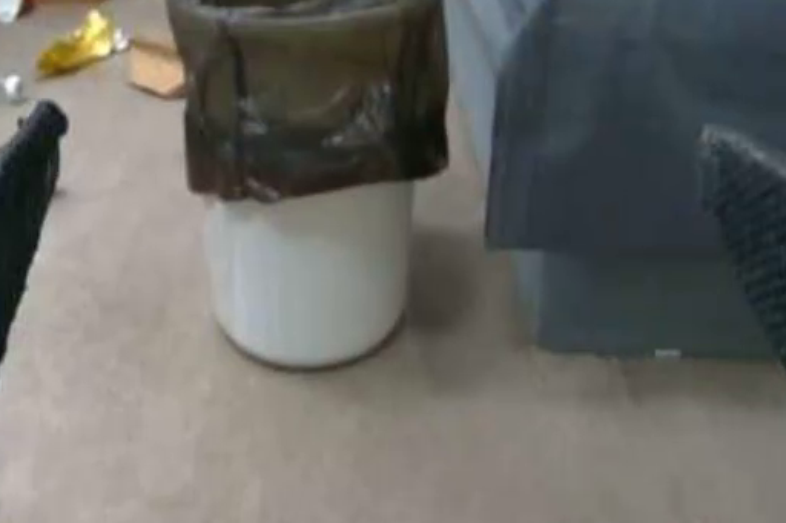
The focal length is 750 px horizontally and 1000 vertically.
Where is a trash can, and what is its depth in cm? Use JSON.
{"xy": [310, 49], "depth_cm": 58.3}
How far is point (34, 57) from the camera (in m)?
1.44
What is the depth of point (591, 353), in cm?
69.5
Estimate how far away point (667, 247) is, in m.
0.61
